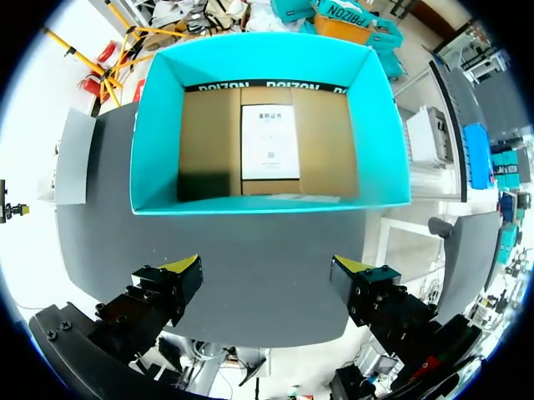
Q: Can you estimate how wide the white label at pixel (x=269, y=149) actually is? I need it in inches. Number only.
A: 4.4
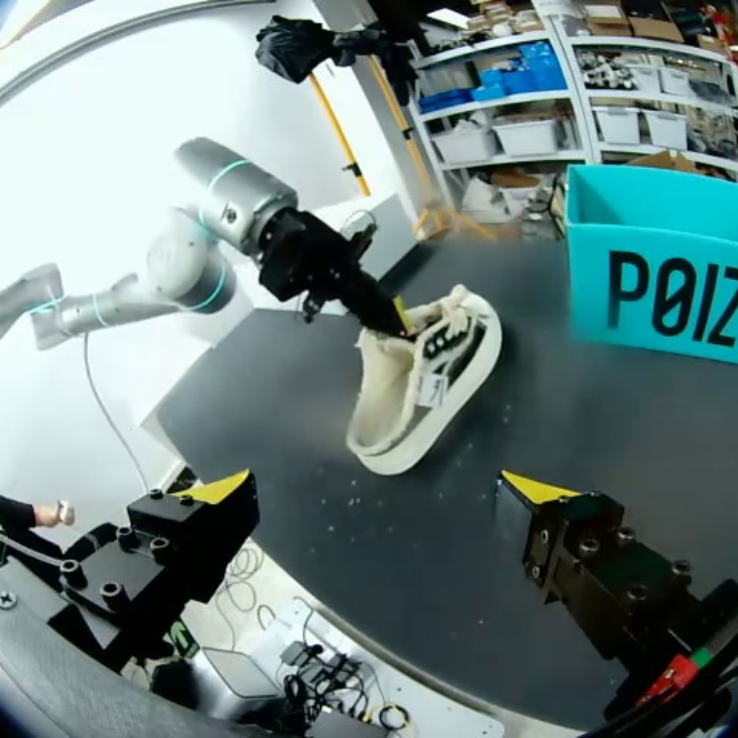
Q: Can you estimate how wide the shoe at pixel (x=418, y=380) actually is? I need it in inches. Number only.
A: 5.4
